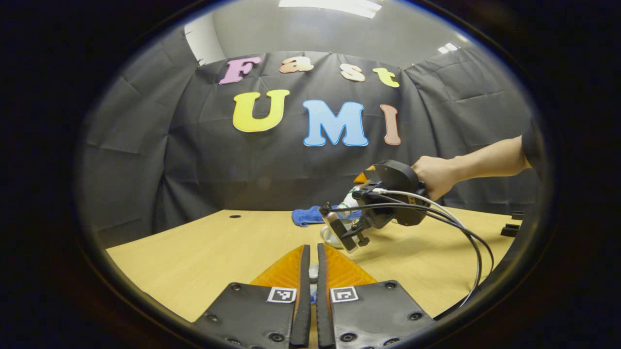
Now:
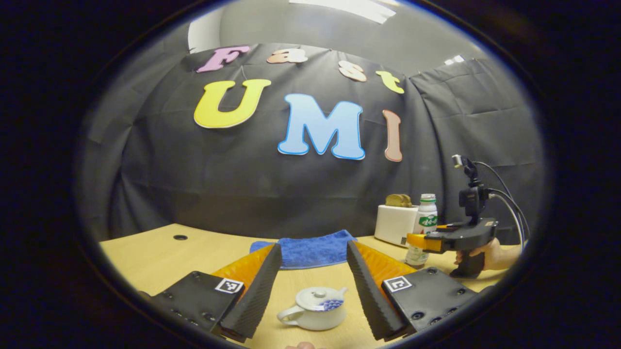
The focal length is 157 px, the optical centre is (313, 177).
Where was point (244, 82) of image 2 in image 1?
[268, 93]
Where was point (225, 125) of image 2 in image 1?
[262, 129]
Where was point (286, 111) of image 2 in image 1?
[306, 115]
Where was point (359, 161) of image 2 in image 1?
[364, 147]
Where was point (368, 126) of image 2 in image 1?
[369, 120]
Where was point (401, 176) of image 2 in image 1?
[401, 156]
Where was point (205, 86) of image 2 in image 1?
[235, 98]
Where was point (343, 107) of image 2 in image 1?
[348, 107]
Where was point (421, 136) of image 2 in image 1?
[416, 122]
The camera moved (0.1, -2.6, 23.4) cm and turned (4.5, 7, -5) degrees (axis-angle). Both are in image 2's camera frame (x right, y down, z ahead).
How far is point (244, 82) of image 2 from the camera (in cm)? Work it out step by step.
Same point in image 1: (268, 93)
Lens distortion: too large to triangulate
Estimated depth ≈ 55.8 cm
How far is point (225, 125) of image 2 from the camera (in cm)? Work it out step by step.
Same point in image 1: (262, 129)
Lens distortion: too large to triangulate
Estimated depth ≈ 51.5 cm
